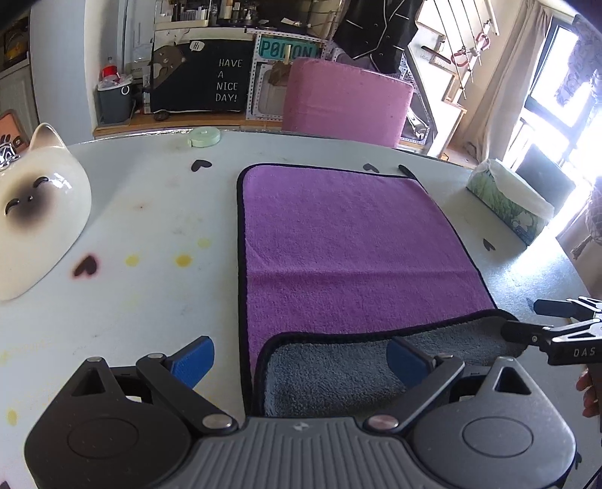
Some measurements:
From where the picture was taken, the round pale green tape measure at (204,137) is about 36.0 centimetres away.
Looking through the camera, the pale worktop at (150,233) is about 25.0 centimetres away.
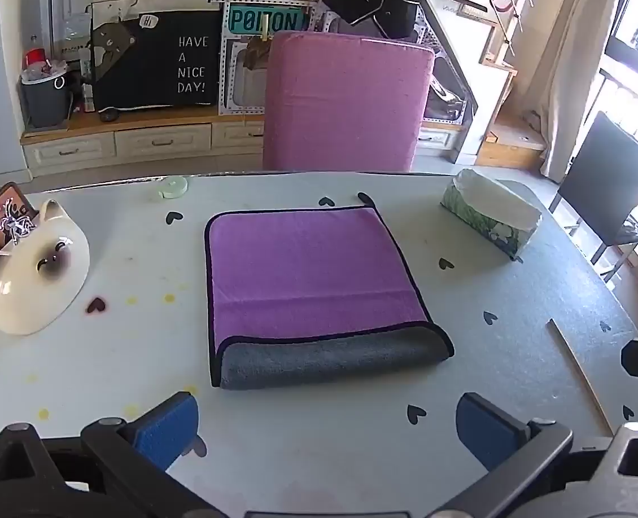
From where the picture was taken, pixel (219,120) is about 192.9 centimetres away.
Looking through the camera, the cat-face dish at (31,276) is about 41.2 centimetres away.
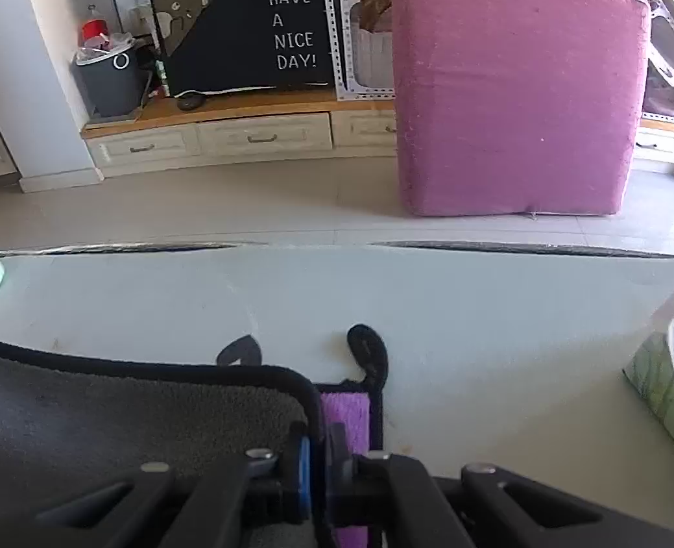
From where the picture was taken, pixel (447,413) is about 23.6 centimetres away.
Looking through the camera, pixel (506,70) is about 116.5 centimetres away.
